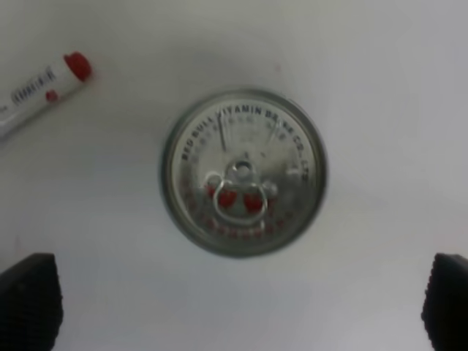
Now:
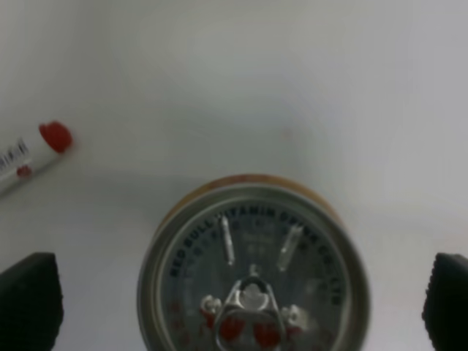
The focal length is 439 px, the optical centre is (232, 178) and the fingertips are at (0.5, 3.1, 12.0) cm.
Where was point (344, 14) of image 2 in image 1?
out of view
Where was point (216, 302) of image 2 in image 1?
[216, 179]
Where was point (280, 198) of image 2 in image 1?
[265, 99]
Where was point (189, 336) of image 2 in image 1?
[196, 204]
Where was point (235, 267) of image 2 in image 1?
[230, 153]
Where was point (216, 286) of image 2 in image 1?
[216, 167]
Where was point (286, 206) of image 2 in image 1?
[269, 105]
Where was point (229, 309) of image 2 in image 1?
[226, 184]
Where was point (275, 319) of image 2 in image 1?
[259, 191]
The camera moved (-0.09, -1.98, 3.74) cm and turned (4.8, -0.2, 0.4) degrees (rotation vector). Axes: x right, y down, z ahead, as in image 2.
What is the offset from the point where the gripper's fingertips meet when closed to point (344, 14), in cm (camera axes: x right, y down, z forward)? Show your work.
Match in image 1: out of view, so can't triangulate
Depth by eye ≈ 21.4 cm
Right of the camera = (x - centre x) · depth / focal length = (344 - 232) · 21.4 / 439 = 5.5 cm
Down from the camera = (y - centre y) · depth / focal length = (14 - 178) · 21.4 / 439 = -8.0 cm
From the fingertips = (right, down, depth) - fingertips = (5.5, -8.0, 21.4) - (0.5, 3.1, 12.0) = (5.0, -11.1, 9.4) cm
Would the fingertips close on that exact spot? no
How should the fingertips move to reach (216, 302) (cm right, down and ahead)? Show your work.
Match in image 1: (216, 179)
Lens distortion: small
With the camera's turn undone = (216, 179) rotated by (-4.8, 0.2, -0.4) degrees = (218, 216)
Shift in y = 216 - 302 = -86 px
Pixels from centre = 216 - 178 = 38 px
Depth = (focal length · move down - pixels from centre · move ahead) / shift = (439 · (-1.98) - 38 · 3.74) / (-86) = (-869.22 - 142.12) / (-86) = -1011.34 / (-86) = 11.8 cm
Right of the camera = (x - centre x) · depth / focal length = (216 - 232) · 11.8 / 439 = -0.4 cm
Down from the camera = (y - centre y) · depth / focal length = (302 - 178) · 11.8 / 439 = 3.3 cm
From the fingertips = (right, down, depth) - fingertips = (-0.4, 3.3, 11.8) - (0.5, 3.1, 12.0) = (-0.9, 0.2, -0.2) cm
Would the fingertips close on that exact spot? yes
